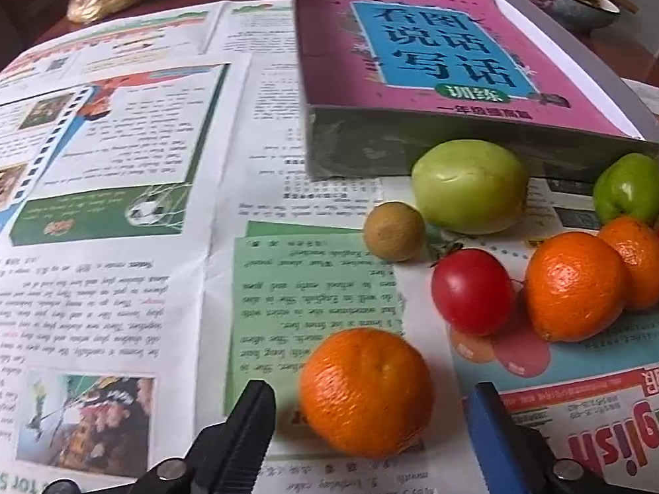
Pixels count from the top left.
[request] To grab the orange at x=366, y=394 from the side while staying clear of the red tomato at x=473, y=293, approach from its left or right side, camera's view?
[reply] left
[request] If the red tomato at x=473, y=293 is towed to the left on screen, is it being pulled toward the orange at x=366, y=394?
[reply] yes
[request] A scanner reads this picture one horizontal line at a time, beginning with the bottom line. Which of the red tomato at x=473, y=293 or the orange at x=366, y=394 does it reach first?
[reply] the orange
